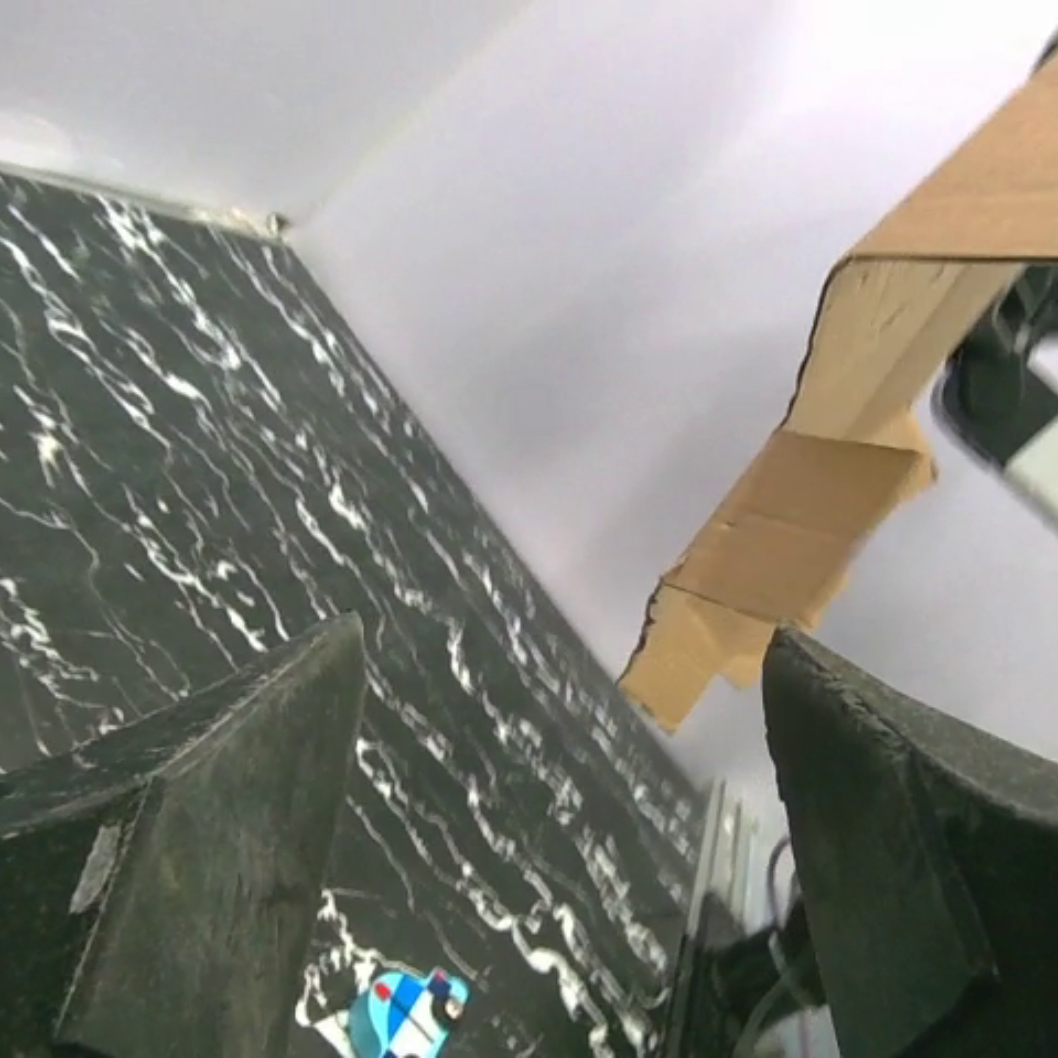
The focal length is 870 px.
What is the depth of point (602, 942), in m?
0.56
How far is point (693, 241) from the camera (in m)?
0.83
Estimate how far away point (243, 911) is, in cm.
9.5
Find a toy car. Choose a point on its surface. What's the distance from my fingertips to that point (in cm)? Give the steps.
Where the fingertips would meet: at (557, 644), depth ≈ 14.9 cm
Toy car: at (404, 1015), depth ≈ 37.3 cm
Ahead = object depth − fingertip depth = 37.3 − 14.9 = 22.4 cm
Right of the fingertips ≈ -7.0 cm
Down from the fingertips ≈ 19.0 cm
Straight-line distance = √(ahead² + right² + down²) = √(22.4² + (-7.0)² + 19.0²) = 30.2 cm
